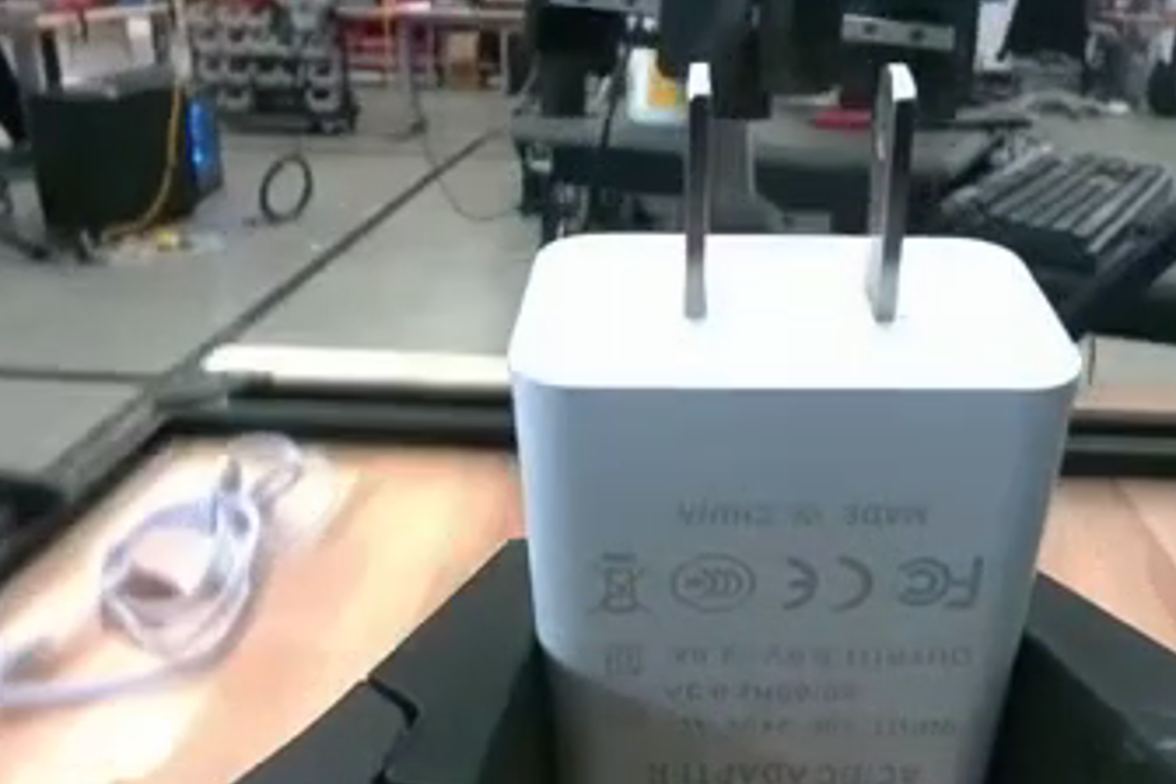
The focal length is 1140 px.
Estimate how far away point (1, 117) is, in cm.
408.5
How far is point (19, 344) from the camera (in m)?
3.13
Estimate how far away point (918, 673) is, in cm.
8.0
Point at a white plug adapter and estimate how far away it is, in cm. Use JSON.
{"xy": [785, 558], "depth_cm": 7.4}
